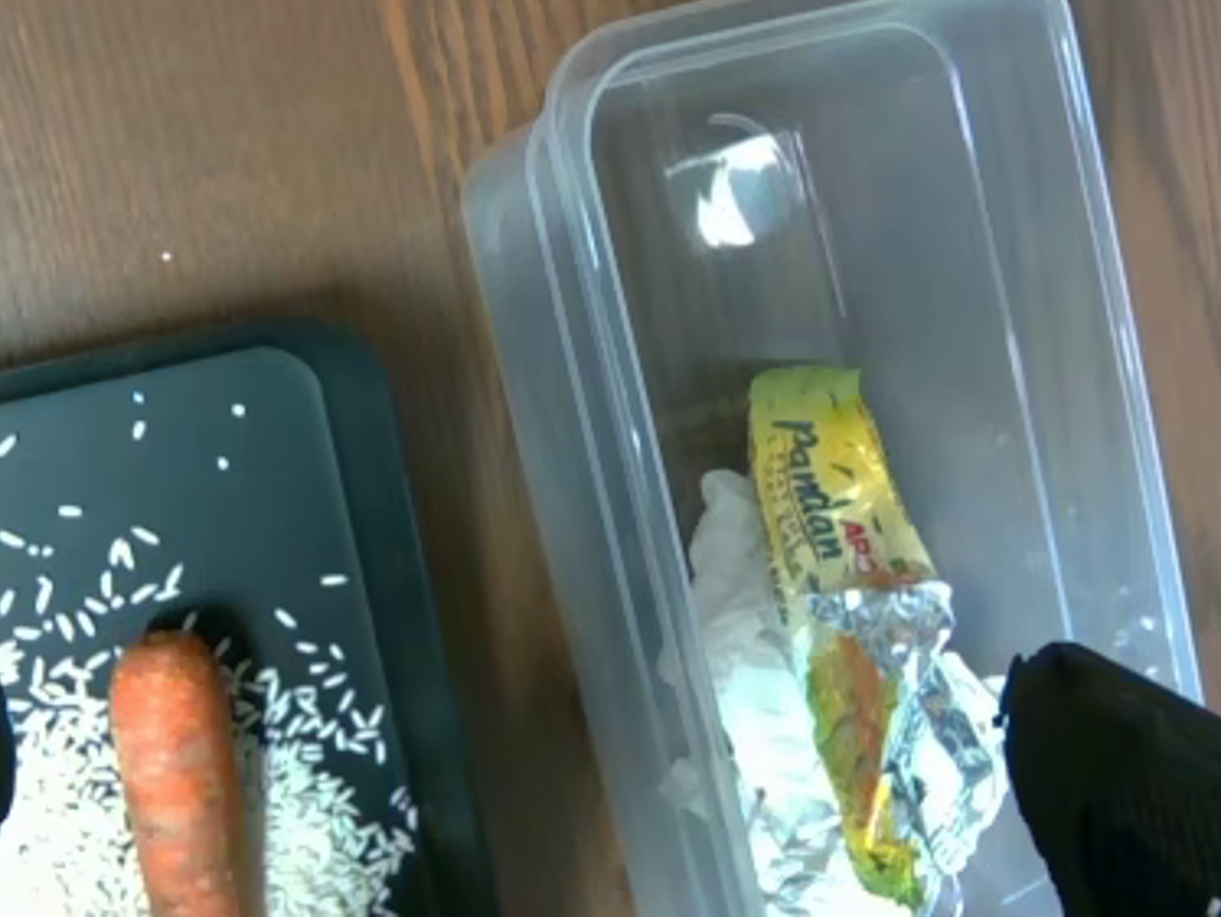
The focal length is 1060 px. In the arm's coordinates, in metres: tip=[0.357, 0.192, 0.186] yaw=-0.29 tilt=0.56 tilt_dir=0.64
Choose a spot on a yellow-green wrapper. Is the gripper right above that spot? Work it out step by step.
Yellow-green wrapper: pixel (837, 572)
Spot straight below the gripper: (228, 447)
Error right in the image ≈ 0.166 m
Error up in the image ≈ -0.037 m
Image right, in the arm's axes = (cos(yaw), sin(yaw)) = (cos(-0.29), sin(-0.29)) = (0.958, -0.286)
Image up, in the arm's axes = (-sin(yaw), cos(yaw)) = (0.286, 0.958)
Move = error right · image right + error up · image up = 0.166 · (0.958, -0.286) + (-0.037) · (0.286, 0.958) = (0.148, -0.083) m
New position = tip + move = (0.357, 0.192) + (0.148, -0.083) = (0.505, 0.109) m
Distance to move = √(0.148² + (-0.083)²) = 0.170 m
Lined up (within 0.02 m)? 0.170 ≥ 0.02, so no
